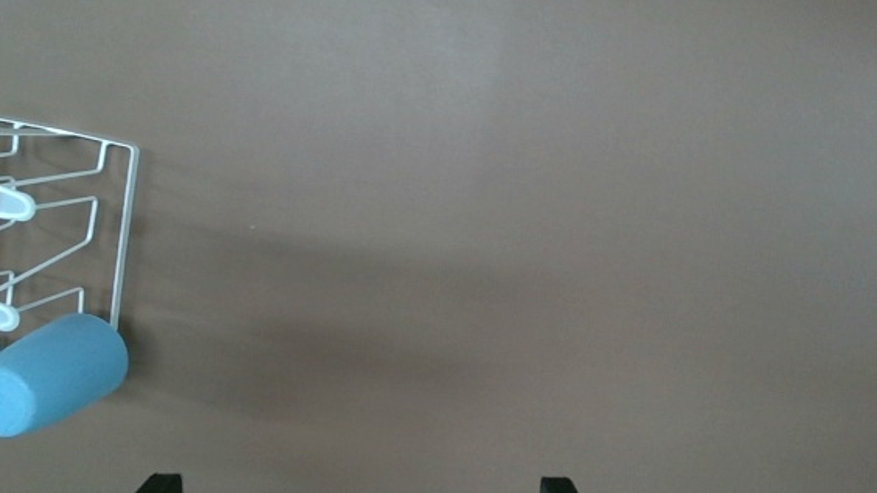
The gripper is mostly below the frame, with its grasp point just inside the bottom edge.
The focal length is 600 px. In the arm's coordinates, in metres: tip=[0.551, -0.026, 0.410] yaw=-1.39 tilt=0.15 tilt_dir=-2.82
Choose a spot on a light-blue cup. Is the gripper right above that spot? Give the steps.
Light-blue cup: at (67, 364)
Spot straight below the gripper: (382, 218)
Gap right in the picture ≈ -0.256 m
Gap up in the picture ≈ -0.092 m
Picture right, in the arm's axes = (cos(yaw), sin(yaw)) = (cos(-1.39), sin(-1.39)) = (0.180, -0.984)
Picture up, in the arm's axes = (-sin(yaw), cos(yaw)) = (0.984, 0.180)
Move = gap right × picture right + gap up × picture up = -0.256 × (0.180, -0.984) + (-0.092) × (0.984, 0.180) = (-0.137, 0.235) m
New position = tip + move = (0.551, -0.026) + (-0.137, 0.235) = (0.414, 0.209) m
Distance to move = √((-0.137)² + 0.235²) = 0.272 m
Lined up (within 0.02 m)? 0.272 ≥ 0.02, so no
